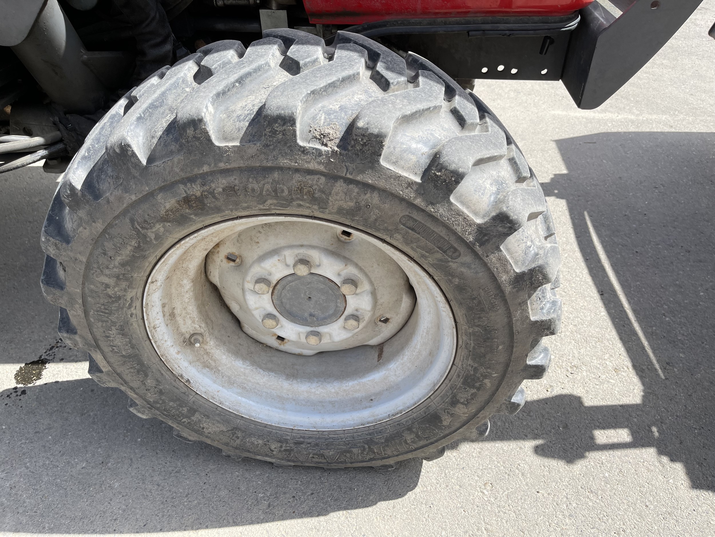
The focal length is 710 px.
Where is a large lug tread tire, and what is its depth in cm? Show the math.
Position in the image: (317, 147)
Edges: (63, 180), (556, 255)
Size in pixels = sqrt((556 - 63)^2 + (255 - 180)^2) = 499 px
True size: about 71.0 cm
Distance = focal length * true size / size in pixels = 710 * 71.0 / 499 = 101.0 cm
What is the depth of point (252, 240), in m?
1.192
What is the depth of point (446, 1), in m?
1.178
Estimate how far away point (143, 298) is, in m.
1.126
